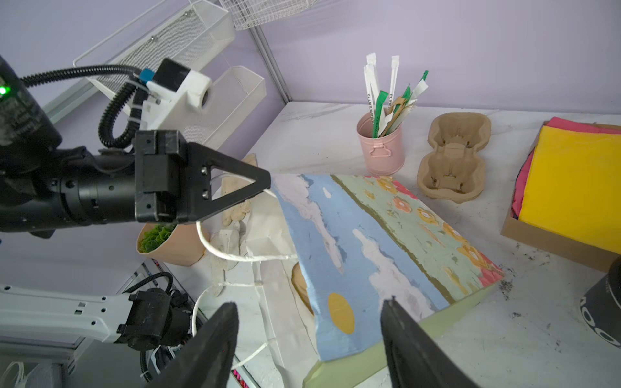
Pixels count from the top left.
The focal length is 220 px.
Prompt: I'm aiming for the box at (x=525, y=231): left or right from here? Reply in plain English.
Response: Relative to the gripper, the box is on the right.

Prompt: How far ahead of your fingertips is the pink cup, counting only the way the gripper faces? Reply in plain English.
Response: In the pointing direction, the distance still to close between the jaws and the pink cup is 15.0 inches.

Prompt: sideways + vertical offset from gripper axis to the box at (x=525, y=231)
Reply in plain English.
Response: The sideways and vertical offset from the gripper's axis to the box at (x=525, y=231) is 13.1 inches to the right and 4.5 inches down.

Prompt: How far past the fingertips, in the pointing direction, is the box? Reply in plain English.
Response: Along where the gripper points, the separation between its tips and the box is 7.9 inches.

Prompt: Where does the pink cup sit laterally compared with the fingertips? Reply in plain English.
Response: The horizontal offset in the image from the tool tip to the pink cup is 6.5 inches to the right.

